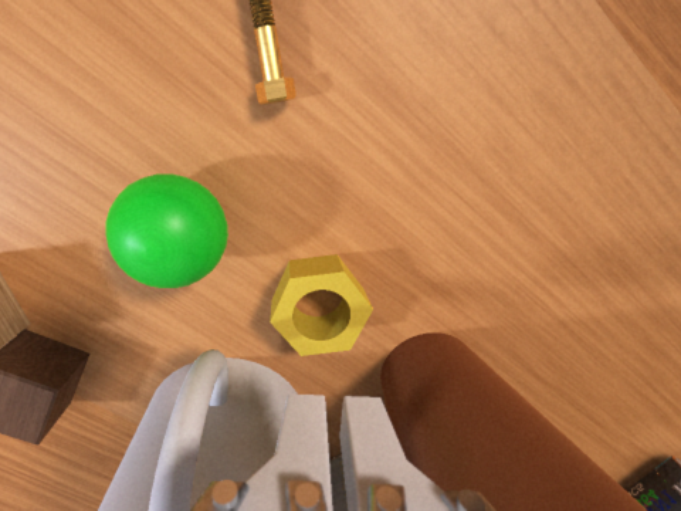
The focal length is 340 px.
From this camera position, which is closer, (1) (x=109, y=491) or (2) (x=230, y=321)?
(1) (x=109, y=491)

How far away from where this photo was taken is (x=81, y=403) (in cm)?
16.8

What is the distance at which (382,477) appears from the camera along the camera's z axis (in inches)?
2.82

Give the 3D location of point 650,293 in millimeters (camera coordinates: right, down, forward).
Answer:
(152, 19, 194)

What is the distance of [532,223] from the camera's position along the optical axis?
17.0 centimetres

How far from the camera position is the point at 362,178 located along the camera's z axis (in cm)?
14.9

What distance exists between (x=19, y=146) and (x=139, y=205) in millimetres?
72

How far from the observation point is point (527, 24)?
139 millimetres

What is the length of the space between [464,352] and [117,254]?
5.95 inches

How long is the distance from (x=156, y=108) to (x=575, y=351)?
9.27 inches

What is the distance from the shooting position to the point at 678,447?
0.795ft

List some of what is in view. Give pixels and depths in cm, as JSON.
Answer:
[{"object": "mug", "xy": [224, 437], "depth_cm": 12.8}, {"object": "ball", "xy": [166, 230], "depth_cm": 10.3}, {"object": "nut", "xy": [328, 325], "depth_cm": 16.1}, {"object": "cup", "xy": [487, 433], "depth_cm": 11.9}, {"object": "bolt", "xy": [270, 56], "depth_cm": 11.8}, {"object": "block", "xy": [26, 386], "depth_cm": 12.9}]

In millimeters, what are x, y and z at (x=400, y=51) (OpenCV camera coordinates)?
(21, -77, 134)

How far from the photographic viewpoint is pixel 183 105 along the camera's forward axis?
0.127 meters

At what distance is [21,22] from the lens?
109mm

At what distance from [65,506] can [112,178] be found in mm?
210
